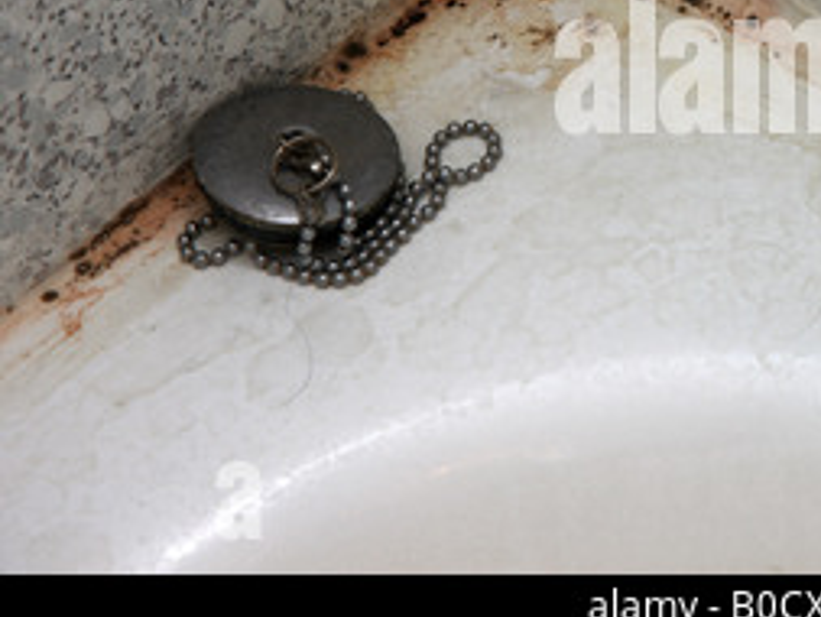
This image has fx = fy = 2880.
Query: Find the distance between the metal plug chain and the camera.
[A] 631 mm
[B] 424 mm
Result: A
Query: What depth does the camera see the surface at x=553, y=394 at?
[A] 307 mm
[B] 611 mm
Result: B
Query: what depth is the surface at x=144, y=112 at
[A] 176 mm
[B] 270 mm
[C] 631 mm
[D] 412 mm
Result: C
